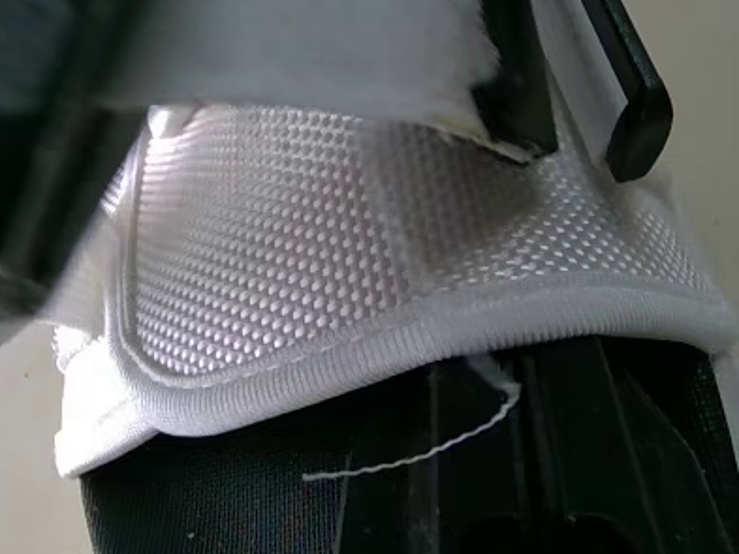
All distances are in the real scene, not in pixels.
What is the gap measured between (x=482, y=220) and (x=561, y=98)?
0.82 inches

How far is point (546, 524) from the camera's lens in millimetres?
58

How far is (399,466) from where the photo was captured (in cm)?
6.4

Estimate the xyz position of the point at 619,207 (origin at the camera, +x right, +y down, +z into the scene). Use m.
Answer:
(0.027, -0.007, 0.077)

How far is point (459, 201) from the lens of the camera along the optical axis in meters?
0.07

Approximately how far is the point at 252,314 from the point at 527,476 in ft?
0.12

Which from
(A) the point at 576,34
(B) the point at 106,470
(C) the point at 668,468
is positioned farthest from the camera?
(B) the point at 106,470

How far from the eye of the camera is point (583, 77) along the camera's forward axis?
82 millimetres

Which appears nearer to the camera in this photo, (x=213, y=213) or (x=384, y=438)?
(x=384, y=438)

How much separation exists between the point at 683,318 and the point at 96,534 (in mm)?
91

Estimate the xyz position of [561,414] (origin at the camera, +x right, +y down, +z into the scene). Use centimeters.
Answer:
(1.6, 1.2, 6.2)

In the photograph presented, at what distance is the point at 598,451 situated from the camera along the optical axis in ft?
0.20

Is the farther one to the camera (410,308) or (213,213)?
(213,213)

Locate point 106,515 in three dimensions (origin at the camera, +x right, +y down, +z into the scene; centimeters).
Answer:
(-3.9, 3.5, 11.3)

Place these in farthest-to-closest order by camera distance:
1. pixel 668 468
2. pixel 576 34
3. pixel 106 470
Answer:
pixel 106 470, pixel 576 34, pixel 668 468

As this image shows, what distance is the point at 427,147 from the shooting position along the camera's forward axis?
0.08 meters

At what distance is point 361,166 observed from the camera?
81 millimetres

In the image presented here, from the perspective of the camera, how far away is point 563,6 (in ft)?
0.28

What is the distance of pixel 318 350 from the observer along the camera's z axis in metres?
0.08

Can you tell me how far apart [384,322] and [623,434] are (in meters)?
0.02

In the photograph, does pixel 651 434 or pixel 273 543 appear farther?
pixel 273 543

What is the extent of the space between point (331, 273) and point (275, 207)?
0.01 meters

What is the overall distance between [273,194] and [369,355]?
2.6cm
